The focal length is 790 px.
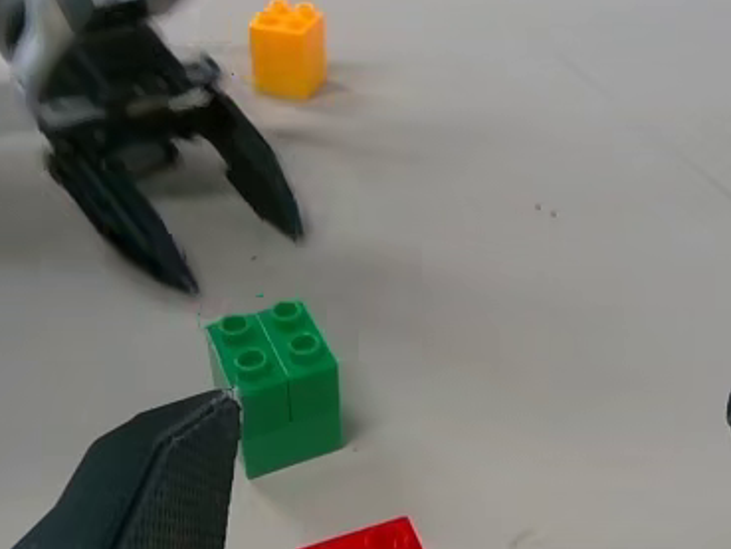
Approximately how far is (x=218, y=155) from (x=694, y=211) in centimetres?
21.5

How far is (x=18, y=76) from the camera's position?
29.8 centimetres

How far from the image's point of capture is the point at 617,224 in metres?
0.332

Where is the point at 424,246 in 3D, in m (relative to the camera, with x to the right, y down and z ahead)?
(0.024, -0.011, 0.315)

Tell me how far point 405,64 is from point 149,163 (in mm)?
179

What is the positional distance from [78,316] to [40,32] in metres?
0.099

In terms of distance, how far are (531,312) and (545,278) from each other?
0.022m

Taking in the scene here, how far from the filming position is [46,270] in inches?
11.80

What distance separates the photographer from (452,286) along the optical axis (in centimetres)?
29.4

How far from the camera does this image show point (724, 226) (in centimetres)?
33.3

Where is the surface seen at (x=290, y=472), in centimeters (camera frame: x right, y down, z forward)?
(-2.2, 5.8, 22.7)

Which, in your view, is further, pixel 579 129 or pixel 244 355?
pixel 579 129

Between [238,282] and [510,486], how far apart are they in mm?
128

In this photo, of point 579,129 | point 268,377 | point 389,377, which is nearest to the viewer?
point 268,377

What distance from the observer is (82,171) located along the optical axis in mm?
299

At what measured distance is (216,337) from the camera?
0.220 metres

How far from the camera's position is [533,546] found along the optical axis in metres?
0.204

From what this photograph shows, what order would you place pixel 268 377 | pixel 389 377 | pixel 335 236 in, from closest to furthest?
pixel 268 377
pixel 389 377
pixel 335 236

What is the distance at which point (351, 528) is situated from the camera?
8.31 inches

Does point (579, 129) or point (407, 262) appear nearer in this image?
point (407, 262)

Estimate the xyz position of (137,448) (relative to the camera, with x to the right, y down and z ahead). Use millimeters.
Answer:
(-22, 17, 76)
